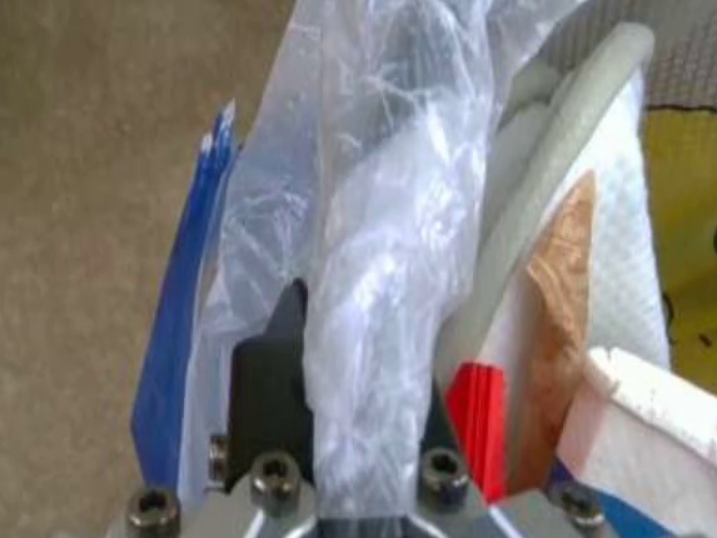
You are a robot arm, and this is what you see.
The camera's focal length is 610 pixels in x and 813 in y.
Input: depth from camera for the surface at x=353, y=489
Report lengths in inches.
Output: 3.9 inches.
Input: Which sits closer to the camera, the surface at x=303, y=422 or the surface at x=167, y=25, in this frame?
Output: The surface at x=303, y=422.
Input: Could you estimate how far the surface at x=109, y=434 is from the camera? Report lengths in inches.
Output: 16.7 inches.
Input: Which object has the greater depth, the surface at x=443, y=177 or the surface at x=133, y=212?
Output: The surface at x=133, y=212.
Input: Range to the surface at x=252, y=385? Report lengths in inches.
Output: 4.7 inches.
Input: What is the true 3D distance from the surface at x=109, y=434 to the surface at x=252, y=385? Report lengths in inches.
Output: 13.9 inches.
